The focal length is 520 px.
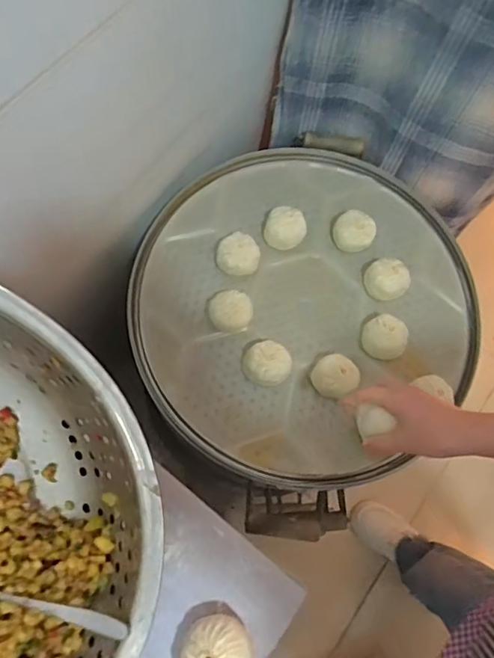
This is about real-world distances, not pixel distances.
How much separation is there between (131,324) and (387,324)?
385mm

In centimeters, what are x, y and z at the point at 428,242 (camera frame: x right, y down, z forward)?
(30.1, -14.3, 86.8)

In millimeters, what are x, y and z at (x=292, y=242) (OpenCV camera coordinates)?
(72, -138, 834)

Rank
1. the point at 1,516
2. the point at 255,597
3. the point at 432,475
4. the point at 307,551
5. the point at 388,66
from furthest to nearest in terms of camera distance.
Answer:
the point at 307,551, the point at 432,475, the point at 388,66, the point at 255,597, the point at 1,516

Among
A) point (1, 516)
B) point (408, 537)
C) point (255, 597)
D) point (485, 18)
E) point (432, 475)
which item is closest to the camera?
point (1, 516)

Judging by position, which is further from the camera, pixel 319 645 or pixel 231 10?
pixel 319 645

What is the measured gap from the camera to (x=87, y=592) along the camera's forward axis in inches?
15.90

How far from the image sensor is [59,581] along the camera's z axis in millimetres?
402

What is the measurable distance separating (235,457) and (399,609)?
0.776 meters

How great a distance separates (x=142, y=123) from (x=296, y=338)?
0.374 m

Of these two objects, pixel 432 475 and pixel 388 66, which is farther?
pixel 432 475

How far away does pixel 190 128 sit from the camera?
0.788 metres

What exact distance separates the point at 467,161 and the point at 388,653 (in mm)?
1086

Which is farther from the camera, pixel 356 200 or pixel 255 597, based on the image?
pixel 356 200

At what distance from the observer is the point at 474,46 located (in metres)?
0.717

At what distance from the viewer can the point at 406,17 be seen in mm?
740

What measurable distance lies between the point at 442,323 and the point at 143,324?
47.7 centimetres

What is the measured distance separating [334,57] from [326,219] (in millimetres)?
254

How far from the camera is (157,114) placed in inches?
27.82

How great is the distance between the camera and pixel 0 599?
394 millimetres

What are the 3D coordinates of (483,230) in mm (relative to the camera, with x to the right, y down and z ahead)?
(642, -268, 1424)

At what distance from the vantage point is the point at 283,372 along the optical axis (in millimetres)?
760

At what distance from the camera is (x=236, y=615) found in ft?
1.606
